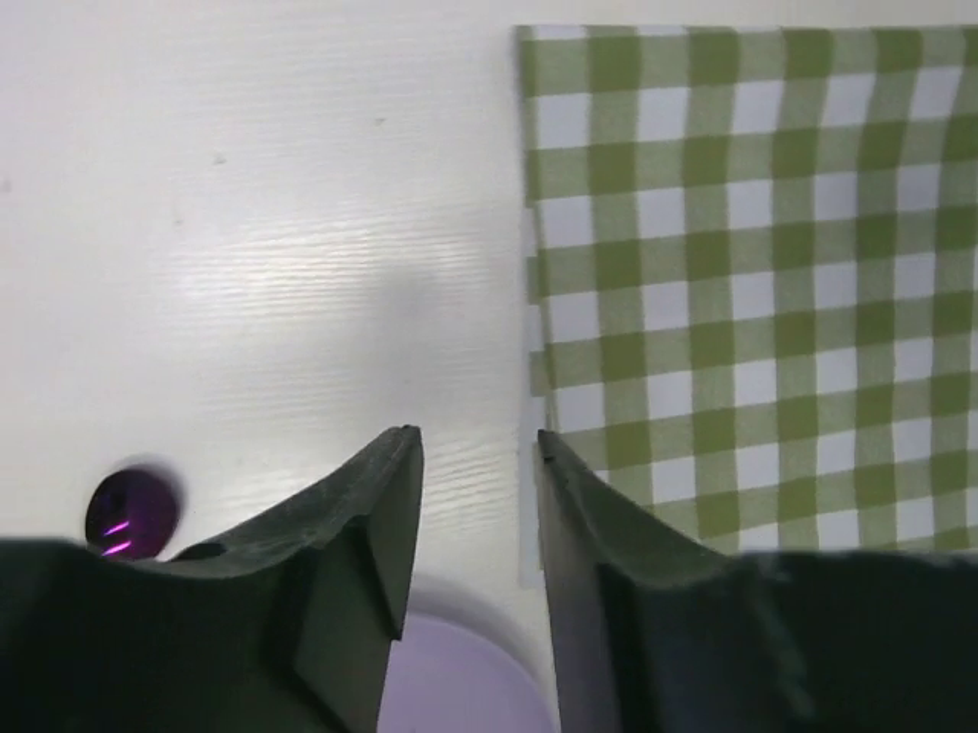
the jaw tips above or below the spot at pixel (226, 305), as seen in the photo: below
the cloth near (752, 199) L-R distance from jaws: right: 14.0 centimetres
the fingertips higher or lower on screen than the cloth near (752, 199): lower
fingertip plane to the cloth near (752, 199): 18.6 centimetres
